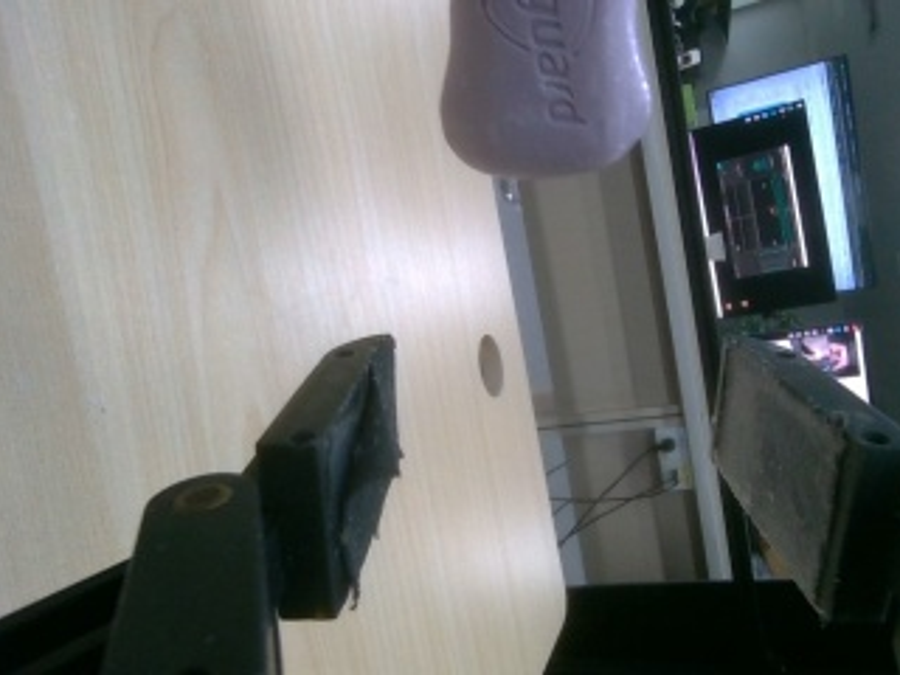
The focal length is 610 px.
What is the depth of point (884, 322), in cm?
326.0
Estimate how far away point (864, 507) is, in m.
0.069
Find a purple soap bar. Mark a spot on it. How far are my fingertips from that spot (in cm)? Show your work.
Where the fingertips would meet: at (548, 373), depth ≈ 11.2 cm
Purple soap bar: at (544, 85), depth ≈ 13.5 cm
Ahead = object depth - fingertip depth = 13.5 - 11.2 = 2.3 cm
Right of the fingertips ≈ 0.1 cm
Down from the fingertips ≈ -6.2 cm
Distance = sqrt(ahead^2 + right^2 + down^2) = sqrt(2.3^2 + 0.1^2 + (-6.2)^2) = 6.6 cm
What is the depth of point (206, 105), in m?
0.238
